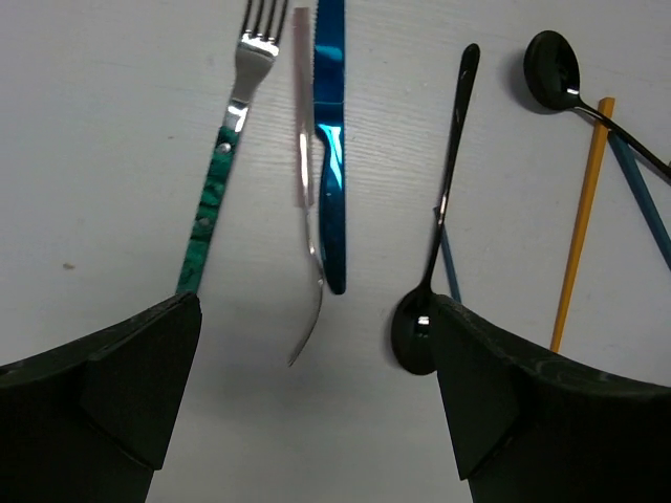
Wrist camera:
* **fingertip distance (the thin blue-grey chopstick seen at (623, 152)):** 250 millimetres
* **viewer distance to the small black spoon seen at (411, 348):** 256 millimetres
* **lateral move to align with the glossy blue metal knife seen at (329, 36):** right: 5 millimetres
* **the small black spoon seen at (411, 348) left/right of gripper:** right
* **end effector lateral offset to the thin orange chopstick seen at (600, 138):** right: 183 millimetres
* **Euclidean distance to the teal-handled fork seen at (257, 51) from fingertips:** 173 millimetres
